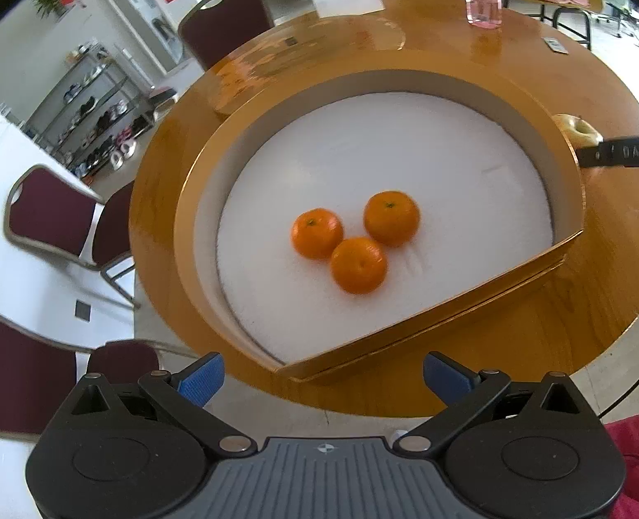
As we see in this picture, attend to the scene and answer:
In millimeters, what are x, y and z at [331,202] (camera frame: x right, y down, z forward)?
(11, -53, 286)

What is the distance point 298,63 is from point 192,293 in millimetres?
381

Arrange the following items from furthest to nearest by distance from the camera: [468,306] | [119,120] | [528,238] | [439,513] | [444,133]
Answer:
[119,120], [444,133], [528,238], [468,306], [439,513]

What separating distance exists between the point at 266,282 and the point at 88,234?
1.242m

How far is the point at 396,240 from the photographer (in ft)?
0.760

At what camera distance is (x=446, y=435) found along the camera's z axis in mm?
59

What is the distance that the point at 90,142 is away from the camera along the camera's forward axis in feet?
7.154

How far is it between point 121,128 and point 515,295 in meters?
3.189

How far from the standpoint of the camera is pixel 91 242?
44.82 inches

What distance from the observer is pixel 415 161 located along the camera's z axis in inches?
10.96

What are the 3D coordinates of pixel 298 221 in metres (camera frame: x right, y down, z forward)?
(-0.017, -0.031, 0.246)

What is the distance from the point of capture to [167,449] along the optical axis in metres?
0.051

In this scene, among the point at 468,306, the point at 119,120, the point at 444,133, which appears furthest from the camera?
the point at 119,120

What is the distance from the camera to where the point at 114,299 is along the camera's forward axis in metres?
1.237

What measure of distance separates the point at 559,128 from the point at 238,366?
1.143ft

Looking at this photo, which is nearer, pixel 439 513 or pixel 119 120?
pixel 439 513

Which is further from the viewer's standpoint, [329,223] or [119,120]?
[119,120]

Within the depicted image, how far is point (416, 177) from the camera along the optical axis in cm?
27.1

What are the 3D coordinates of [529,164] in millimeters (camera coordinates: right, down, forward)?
(205, -98, 240)

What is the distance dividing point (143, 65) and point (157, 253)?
2.781m

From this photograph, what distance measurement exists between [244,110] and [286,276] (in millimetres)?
200

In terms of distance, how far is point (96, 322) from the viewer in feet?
3.503

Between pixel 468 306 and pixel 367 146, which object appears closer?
pixel 468 306
